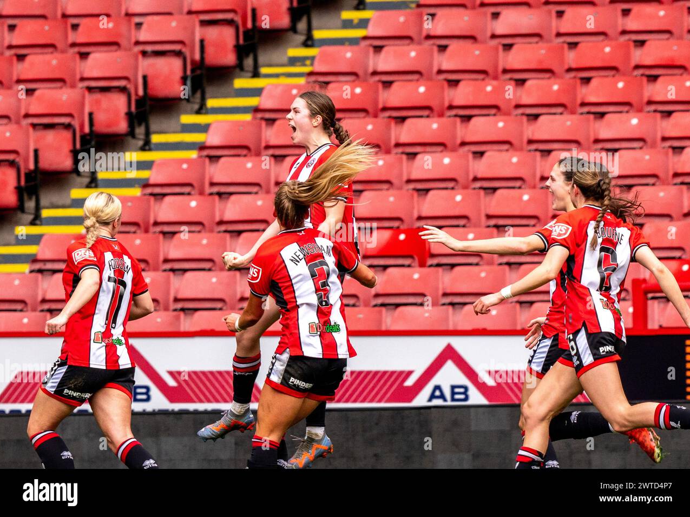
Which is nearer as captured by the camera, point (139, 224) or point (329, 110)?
point (329, 110)

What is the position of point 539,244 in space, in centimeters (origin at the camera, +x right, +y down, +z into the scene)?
(106, -8, 529)

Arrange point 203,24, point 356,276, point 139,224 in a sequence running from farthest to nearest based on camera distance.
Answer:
point 203,24 > point 139,224 > point 356,276

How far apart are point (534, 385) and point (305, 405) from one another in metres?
1.49

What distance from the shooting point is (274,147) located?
10854mm

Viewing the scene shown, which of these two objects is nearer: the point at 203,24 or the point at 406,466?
the point at 406,466

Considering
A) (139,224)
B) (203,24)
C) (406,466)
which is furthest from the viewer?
(203,24)

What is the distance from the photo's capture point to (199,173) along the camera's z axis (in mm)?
10848

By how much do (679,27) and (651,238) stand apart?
3.65m

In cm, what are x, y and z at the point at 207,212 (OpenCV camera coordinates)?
(-146, -48, 1035)

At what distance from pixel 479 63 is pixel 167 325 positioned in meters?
5.00

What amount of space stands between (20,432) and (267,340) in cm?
188

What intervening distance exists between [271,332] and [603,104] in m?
5.40

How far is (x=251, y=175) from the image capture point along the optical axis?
10.6m

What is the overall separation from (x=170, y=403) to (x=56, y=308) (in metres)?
2.77

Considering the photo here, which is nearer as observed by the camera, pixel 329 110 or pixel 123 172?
pixel 329 110

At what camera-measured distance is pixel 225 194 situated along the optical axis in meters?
10.7

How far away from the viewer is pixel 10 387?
7.48m

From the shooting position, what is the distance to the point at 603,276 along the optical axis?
210 inches

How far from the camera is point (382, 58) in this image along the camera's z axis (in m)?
11.7

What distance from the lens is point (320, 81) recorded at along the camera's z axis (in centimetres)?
1166

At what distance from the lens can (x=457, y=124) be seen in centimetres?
1083

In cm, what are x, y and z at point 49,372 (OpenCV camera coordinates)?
(-168, 65, 556)
